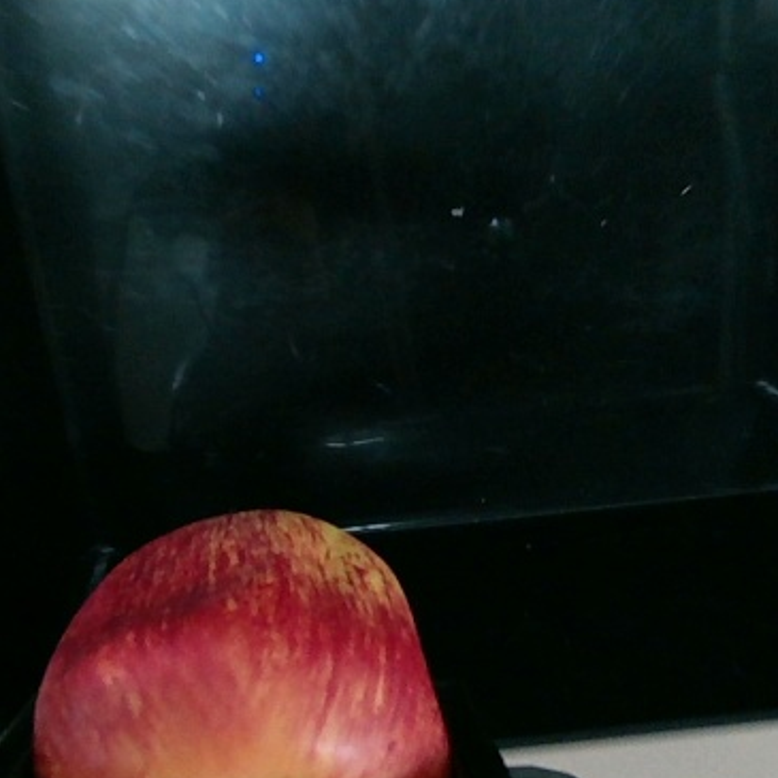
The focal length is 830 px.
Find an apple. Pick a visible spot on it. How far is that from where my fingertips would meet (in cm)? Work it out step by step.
Where the fingertips would meet: at (257, 715), depth ≈ 16.4 cm
Apple: at (244, 744), depth ≈ 11.9 cm
Ahead = object depth − fingertip depth = 11.9 − 16.4 = -4.5 cm
Right of the fingertips ≈ 0.1 cm
Down from the fingertips ≈ -1.3 cm
Distance = √(ahead² + right² + down²) = √((-4.5)² + 0.1² + (-1.3)²) = 4.7 cm
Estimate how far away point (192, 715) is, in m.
0.121
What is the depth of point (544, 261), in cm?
26.9
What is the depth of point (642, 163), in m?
0.257
